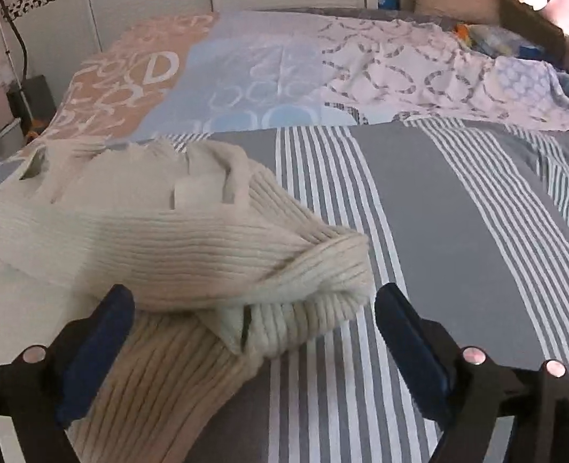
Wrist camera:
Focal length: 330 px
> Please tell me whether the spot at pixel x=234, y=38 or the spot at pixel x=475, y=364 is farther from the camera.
The spot at pixel x=234, y=38 is more distant.
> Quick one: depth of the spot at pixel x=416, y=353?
83 mm from the camera.
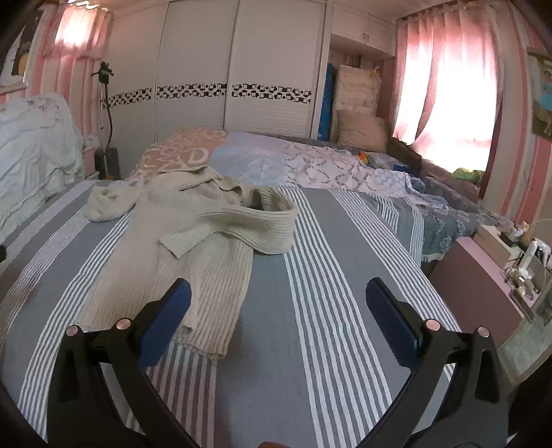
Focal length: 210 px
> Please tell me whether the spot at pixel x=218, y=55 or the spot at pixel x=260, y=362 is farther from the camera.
The spot at pixel x=218, y=55 is more distant.
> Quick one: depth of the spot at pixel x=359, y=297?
272 mm from the camera.
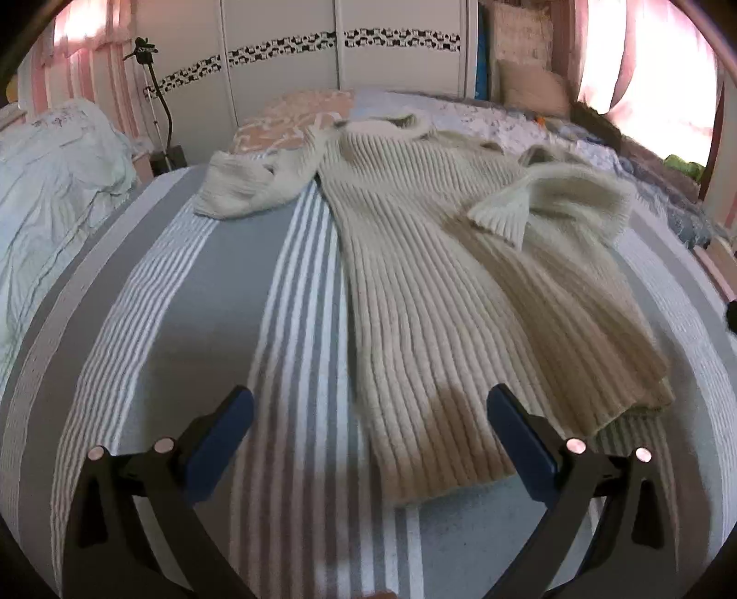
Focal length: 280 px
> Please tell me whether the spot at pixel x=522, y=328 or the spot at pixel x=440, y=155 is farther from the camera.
The spot at pixel x=440, y=155 is more distant.
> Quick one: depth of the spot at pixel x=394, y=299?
181 mm from the camera.
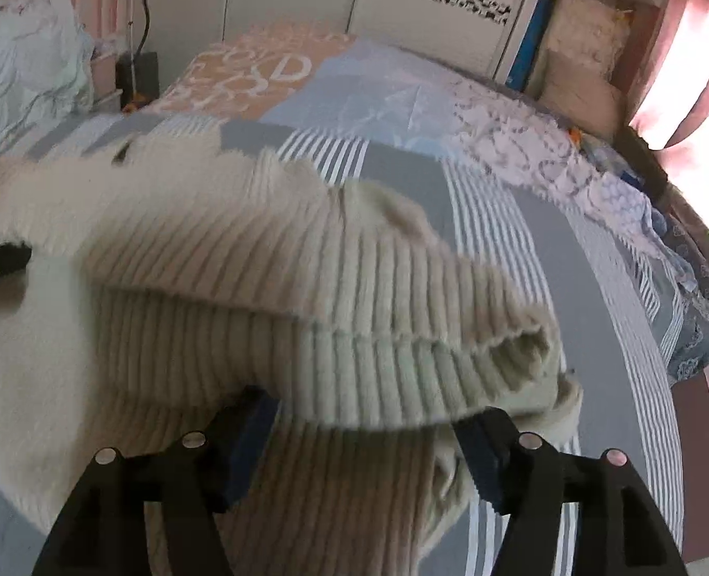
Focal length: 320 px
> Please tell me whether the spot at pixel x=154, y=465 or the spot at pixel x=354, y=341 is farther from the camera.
The spot at pixel x=354, y=341 is more distant.
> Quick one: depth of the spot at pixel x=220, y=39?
1662 mm from the camera.
